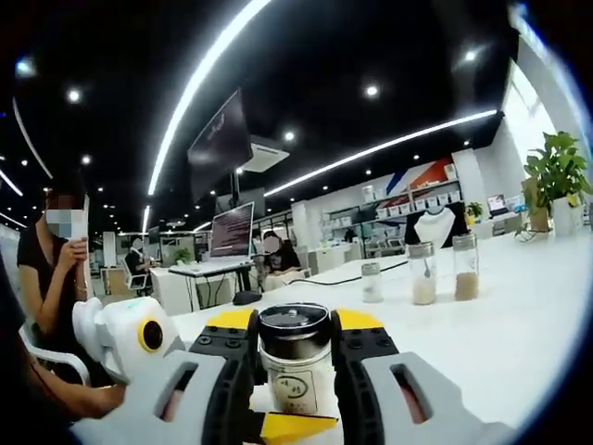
When you look at this picture and think about how far things are from the camera, which would you say is nearer, the spot at column 128, row 229 or the dark lid at column 295, row 326?
dark lid at column 295, row 326
Work out how far the spot at column 397, row 201 is from the camera's viewpoint. Measure in feet. Roughly is fine. Just the number.
15
distance camera the spot at column 272, row 277
Measure in feet. Roughly is fine. Just the number.
6
Pick the farther one: the spot at column 284, row 313 or the monitor at column 230, row 232.
monitor at column 230, row 232
Between the spot at column 252, row 115 and the spot at column 428, row 183, which is nearer the lens?
spot at column 252, row 115
Straight-line distance, the monitor at column 230, row 232 to the dark lid at column 295, row 326? Measure in feet. Roughly is fine. Just the number.
3
